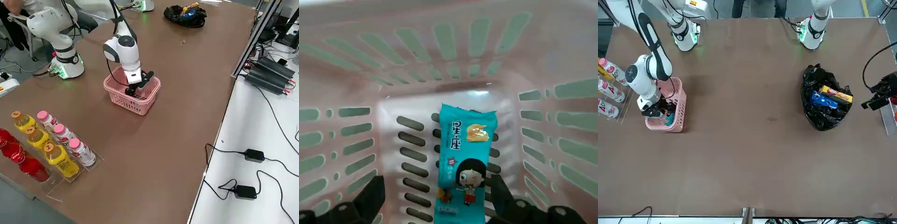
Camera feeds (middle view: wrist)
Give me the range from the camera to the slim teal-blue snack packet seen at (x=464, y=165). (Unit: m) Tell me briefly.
0.169 meters from the camera.
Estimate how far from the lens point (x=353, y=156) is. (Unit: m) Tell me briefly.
Depth: 0.162 meters.
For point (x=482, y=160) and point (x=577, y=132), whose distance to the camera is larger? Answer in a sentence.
Point (x=482, y=160) lies farther out.
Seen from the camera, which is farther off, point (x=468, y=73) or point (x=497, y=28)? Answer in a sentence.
Point (x=468, y=73) is the more distant one.
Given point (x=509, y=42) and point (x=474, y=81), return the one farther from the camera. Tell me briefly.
point (x=474, y=81)
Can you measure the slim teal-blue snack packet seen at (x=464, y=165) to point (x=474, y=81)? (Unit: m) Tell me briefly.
Roughly 0.086 meters.
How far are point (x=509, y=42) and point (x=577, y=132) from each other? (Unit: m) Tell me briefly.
Around 0.062 meters.
